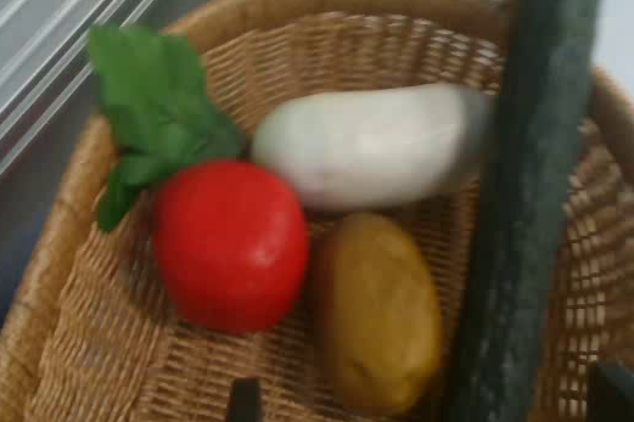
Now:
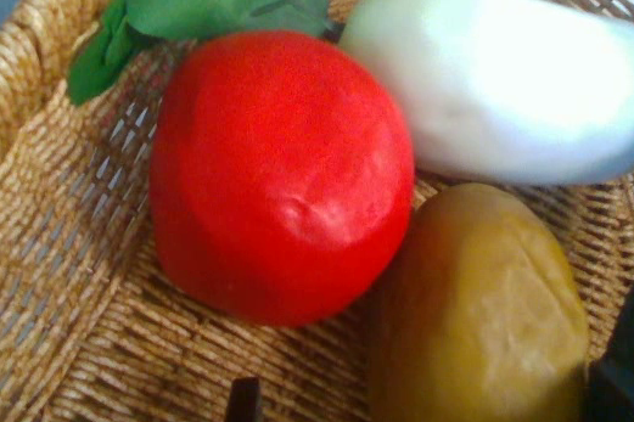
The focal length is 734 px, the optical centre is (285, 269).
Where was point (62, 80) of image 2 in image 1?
[94, 222]
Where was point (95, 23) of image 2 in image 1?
[104, 187]
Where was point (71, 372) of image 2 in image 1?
[142, 386]
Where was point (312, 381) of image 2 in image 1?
[292, 362]
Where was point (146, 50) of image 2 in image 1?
[145, 190]
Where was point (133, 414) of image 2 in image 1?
[183, 403]
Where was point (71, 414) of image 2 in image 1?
[146, 410]
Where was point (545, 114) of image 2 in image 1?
[383, 160]
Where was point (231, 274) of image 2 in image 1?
[203, 302]
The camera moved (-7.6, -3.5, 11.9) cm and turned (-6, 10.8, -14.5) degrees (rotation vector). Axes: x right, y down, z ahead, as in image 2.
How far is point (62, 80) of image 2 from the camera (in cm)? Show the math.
Same point in image 1: (94, 222)
Lens distortion: small
With the camera's turn undone = (94, 222) rotated by (6, -10.8, 14.5) degrees = (-36, 69)
Shift in x = -36 - 62 = -98 px
Pixels from centre = -36 - 285 = -321 px
Depth = (focal length * move right - pixels from centre * move ahead) / shift = (734 * (-7.6) - (-321) * 11.9) / (-98) = (-5578.4 - (-3819.9)) / (-98) = -1758.5 / (-98) = 17.9 cm
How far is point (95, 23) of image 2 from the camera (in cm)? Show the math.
Same point in image 1: (104, 187)
Lens distortion: small
With the camera's turn undone = (104, 187) rotated by (6, -10.8, 14.5) degrees = (-16, 35)
Shift in x = -16 - 95 = -111 px
Pixels from centre = -16 - 285 = -301 px
Depth = (focal length * move right - pixels from centre * move ahead) / shift = (734 * (-7.6) - (-301) * 11.9) / (-111) = (-5578.4 - (-3581.9)) / (-111) = -1996.5 / (-111) = 18.0 cm
